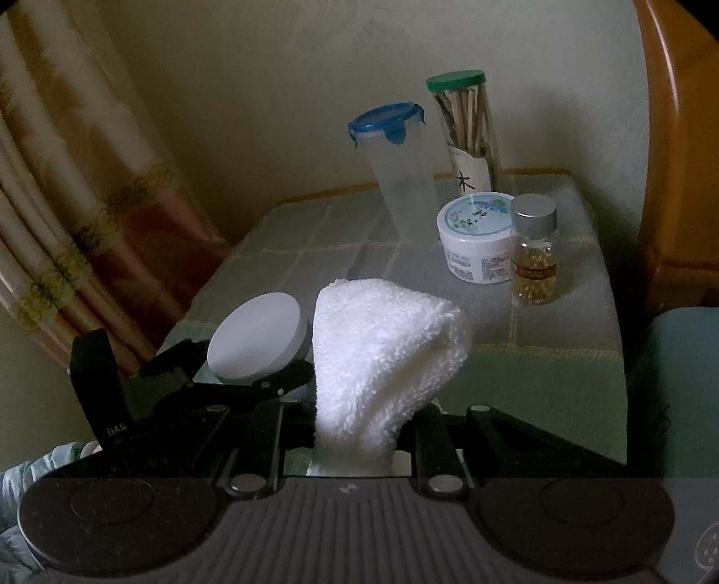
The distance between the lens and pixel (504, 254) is 0.297m.
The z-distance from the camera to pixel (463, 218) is 0.326m.
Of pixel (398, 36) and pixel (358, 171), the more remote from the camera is pixel (358, 171).
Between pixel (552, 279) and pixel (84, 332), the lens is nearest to pixel (552, 279).
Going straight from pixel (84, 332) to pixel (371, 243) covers 0.483m.
